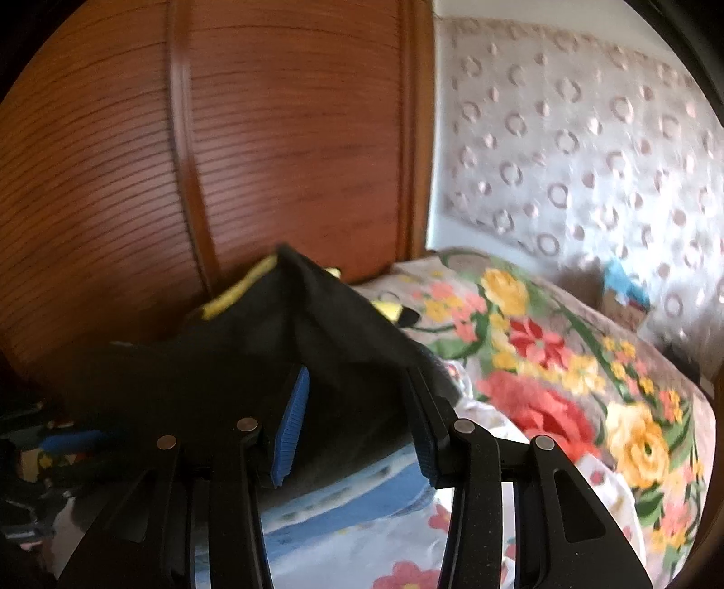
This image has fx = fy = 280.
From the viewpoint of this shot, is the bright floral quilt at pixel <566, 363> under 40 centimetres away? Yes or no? No.
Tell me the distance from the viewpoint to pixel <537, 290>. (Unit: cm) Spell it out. Eighty-eight centimetres.
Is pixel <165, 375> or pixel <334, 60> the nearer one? Pixel <165, 375>.
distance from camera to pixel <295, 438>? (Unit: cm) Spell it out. Nine centimetres.
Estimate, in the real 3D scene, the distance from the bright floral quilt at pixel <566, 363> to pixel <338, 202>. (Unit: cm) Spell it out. Eighty-two centimetres.
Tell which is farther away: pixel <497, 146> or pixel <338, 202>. Pixel <497, 146>.
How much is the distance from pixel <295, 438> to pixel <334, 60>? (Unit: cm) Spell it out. Eighty-one centimetres.
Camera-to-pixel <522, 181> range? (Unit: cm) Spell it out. One hundred thirty-three centimetres.
